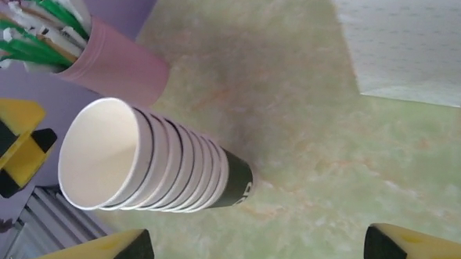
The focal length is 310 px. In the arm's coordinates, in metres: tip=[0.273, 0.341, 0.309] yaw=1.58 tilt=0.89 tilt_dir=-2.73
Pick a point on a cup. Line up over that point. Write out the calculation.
Cup: pixel (106, 148)
Going straight down, the gripper lands at: (374, 234)
Error right in the picture ≈ -0.200 m
Error up in the picture ≈ 0.080 m
Picture right, in the arm's axes = (cos(yaw), sin(yaw)) = (cos(1.58), sin(1.58)) = (-0.009, 1.000)
Picture up, in the arm's axes = (-sin(yaw), cos(yaw)) = (-1.000, -0.009)
Move = error right × picture right + error up × picture up = -0.200 × (-0.009, 1.000) + 0.080 × (-1.000, -0.009) = (-0.078, -0.201) m
Goal = tip + move = (0.273, 0.341) + (-0.078, -0.201) = (0.195, 0.140) m
Distance to move = √((-0.078)² + (-0.201)²) = 0.216 m
Already lined up (within 0.02 m)? 0.216 ≥ 0.02, so no
